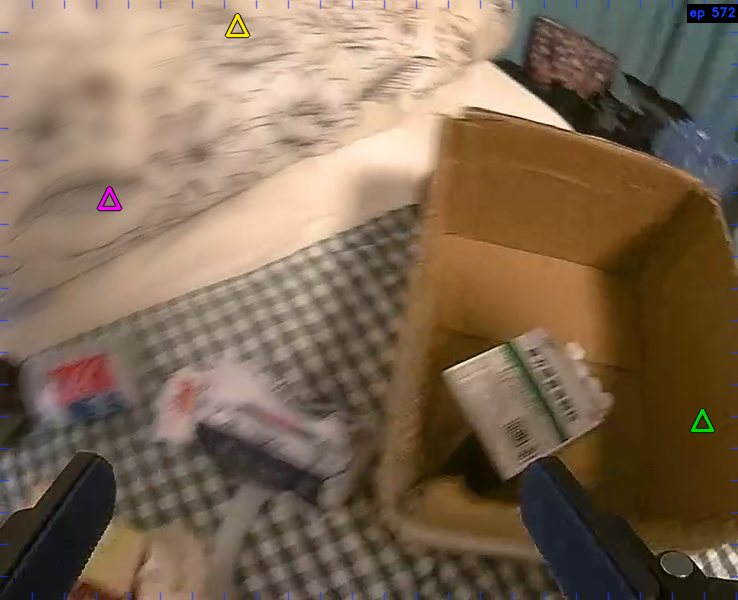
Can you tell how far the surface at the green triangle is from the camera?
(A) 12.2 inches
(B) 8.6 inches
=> (A)
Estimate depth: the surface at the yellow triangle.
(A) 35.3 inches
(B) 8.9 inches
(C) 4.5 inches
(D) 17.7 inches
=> (D)
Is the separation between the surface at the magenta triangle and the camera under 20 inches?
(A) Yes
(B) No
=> (A)
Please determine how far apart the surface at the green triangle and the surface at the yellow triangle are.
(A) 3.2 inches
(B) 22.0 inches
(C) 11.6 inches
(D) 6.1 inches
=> (B)
